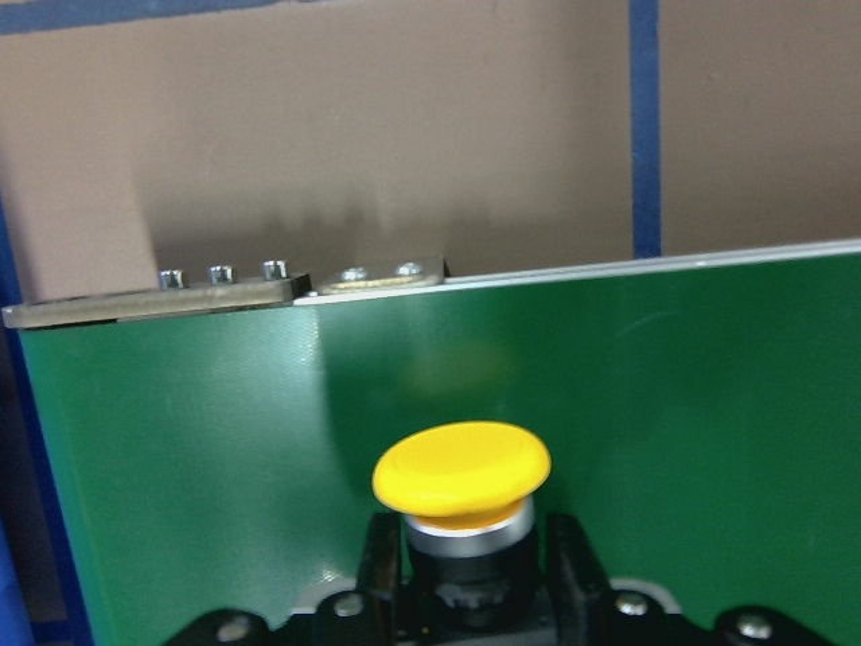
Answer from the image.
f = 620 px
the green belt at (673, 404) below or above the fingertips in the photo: above
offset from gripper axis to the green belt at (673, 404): right by 2.0 in, then up by 1.4 in
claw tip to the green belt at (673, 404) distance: 2.5 in
